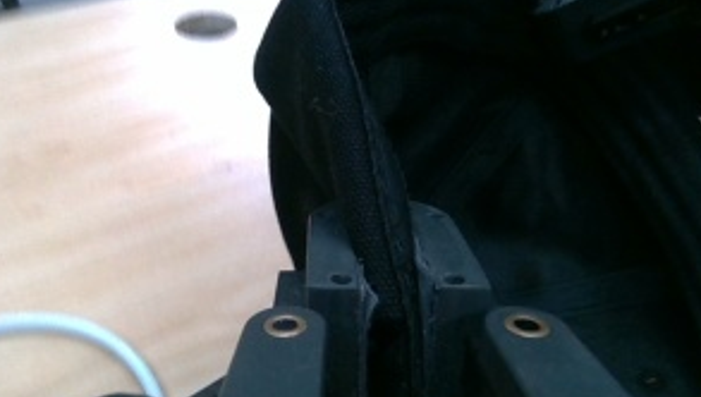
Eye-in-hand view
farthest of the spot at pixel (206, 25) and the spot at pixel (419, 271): the spot at pixel (206, 25)
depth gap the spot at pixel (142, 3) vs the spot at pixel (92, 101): 10.7 cm
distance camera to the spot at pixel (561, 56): 18.0 cm
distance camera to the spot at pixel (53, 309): 21.5 cm
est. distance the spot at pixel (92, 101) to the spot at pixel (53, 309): 16.0 cm
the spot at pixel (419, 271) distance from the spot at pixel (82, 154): 26.2 cm
